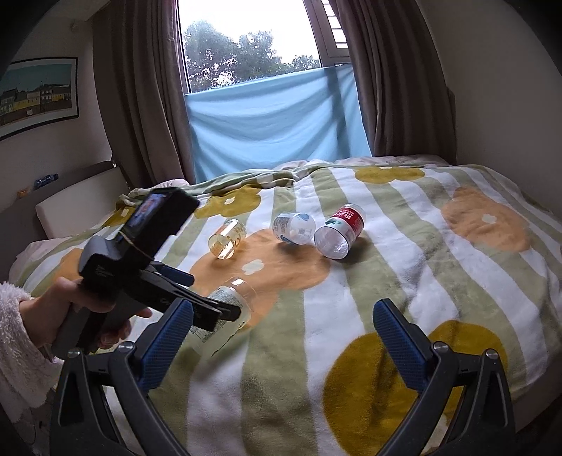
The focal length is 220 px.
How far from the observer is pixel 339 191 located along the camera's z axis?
0.596 meters

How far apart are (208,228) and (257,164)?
0.793m

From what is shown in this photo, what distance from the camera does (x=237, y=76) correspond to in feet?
3.382

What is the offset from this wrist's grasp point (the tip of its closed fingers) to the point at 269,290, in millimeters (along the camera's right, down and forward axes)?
(-19, 43, 204)

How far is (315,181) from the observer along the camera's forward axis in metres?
0.708

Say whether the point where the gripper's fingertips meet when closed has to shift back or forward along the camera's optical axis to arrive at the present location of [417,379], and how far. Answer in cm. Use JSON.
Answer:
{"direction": "back", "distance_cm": 7.1}

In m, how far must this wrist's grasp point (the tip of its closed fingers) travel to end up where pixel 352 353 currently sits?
0.125

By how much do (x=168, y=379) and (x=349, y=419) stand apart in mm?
214

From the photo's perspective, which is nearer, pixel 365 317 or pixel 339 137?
pixel 365 317

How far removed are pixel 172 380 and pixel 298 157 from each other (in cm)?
126.1

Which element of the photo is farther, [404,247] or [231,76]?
[231,76]

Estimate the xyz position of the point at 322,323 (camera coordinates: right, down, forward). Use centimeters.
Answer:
(5.0, 10.3, 24.8)

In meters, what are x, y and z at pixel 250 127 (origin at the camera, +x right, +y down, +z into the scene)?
(-0.186, -0.677, 1.164)

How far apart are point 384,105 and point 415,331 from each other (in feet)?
3.954

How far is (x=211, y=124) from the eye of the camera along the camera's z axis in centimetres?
115.1

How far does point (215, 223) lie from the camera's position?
62.2 centimetres

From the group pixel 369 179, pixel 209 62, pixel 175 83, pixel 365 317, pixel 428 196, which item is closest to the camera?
pixel 365 317

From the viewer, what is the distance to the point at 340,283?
0.308 m

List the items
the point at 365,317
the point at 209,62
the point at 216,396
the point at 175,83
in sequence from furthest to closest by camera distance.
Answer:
the point at 209,62 → the point at 175,83 → the point at 365,317 → the point at 216,396

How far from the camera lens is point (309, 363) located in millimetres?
201

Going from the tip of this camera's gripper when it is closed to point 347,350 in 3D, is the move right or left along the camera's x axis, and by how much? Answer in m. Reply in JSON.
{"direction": "right", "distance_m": 0.068}

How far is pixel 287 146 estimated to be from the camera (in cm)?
121.0

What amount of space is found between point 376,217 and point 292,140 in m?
0.919

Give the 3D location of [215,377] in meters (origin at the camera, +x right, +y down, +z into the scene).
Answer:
(-0.076, 0.159, 0.205)

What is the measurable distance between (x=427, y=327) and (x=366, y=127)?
1153 mm

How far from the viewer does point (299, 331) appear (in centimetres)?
24.7
